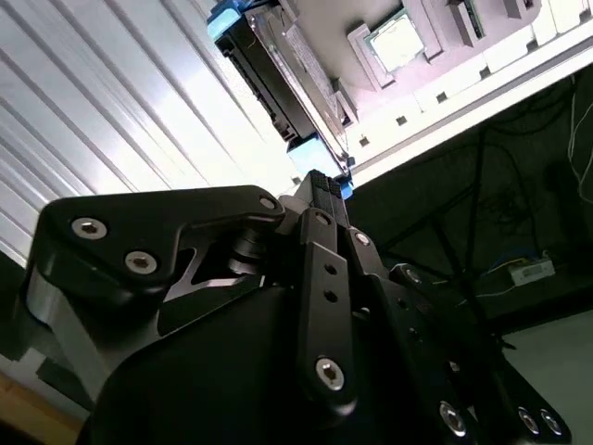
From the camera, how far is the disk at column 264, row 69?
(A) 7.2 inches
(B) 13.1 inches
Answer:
(A) 7.2 inches
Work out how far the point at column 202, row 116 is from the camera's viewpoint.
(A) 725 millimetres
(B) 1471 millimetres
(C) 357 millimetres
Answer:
(C) 357 millimetres
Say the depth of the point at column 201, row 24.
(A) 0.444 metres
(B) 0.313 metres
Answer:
(B) 0.313 metres
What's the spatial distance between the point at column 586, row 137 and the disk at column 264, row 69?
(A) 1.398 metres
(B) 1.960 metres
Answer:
(A) 1.398 metres
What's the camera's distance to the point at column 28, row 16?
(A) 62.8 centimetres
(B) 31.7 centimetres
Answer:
(B) 31.7 centimetres
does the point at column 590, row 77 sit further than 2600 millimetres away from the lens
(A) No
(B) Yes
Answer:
(A) No
